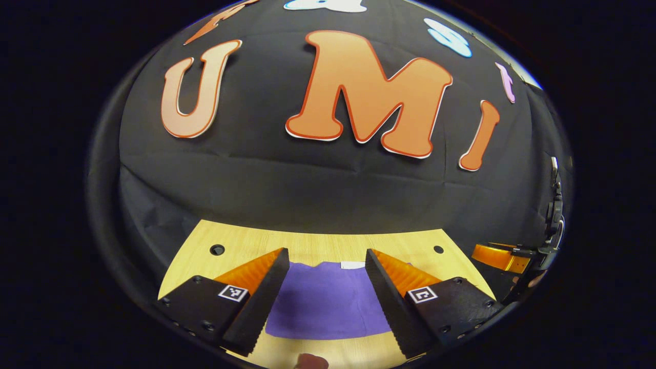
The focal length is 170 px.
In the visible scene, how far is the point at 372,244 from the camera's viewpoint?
22.89 inches

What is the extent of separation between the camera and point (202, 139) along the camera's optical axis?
340mm

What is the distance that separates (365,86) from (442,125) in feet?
0.816

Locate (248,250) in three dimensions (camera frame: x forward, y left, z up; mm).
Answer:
(472, 267, -242)

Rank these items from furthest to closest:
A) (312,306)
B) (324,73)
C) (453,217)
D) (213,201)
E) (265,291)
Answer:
(453,217)
(213,201)
(312,306)
(324,73)
(265,291)

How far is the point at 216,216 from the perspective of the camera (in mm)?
522

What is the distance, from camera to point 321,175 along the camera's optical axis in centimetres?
43.7

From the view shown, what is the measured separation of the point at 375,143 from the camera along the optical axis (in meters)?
0.378

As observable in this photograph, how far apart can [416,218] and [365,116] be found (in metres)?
0.492

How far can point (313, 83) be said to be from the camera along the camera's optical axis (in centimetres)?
28.4

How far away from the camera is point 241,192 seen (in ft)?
1.503

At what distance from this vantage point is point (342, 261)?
1.610ft

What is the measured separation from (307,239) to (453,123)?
2.167 feet

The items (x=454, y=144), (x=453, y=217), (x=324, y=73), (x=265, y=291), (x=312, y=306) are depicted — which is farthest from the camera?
(x=453, y=217)

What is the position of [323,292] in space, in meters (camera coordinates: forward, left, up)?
(0.361, 0.009, -0.323)

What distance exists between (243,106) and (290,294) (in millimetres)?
553

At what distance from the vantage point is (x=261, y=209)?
1.665 ft

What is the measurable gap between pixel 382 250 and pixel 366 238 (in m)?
0.087

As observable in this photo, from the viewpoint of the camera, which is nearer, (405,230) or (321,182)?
(321,182)

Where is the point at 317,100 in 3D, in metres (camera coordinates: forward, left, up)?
(0.308, 0.021, 0.216)

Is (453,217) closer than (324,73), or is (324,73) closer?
(324,73)

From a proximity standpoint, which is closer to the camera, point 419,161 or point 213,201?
point 419,161

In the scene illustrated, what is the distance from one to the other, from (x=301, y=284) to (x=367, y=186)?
37.0 centimetres
